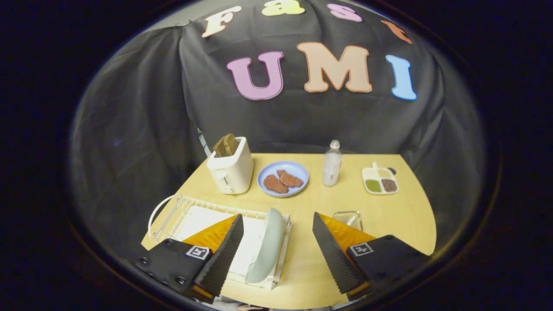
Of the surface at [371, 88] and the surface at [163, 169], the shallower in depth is the surface at [371, 88].
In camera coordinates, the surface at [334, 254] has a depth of 3 inches.
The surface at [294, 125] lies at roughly 31 inches from the camera.
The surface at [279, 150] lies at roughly 37 inches from the camera.
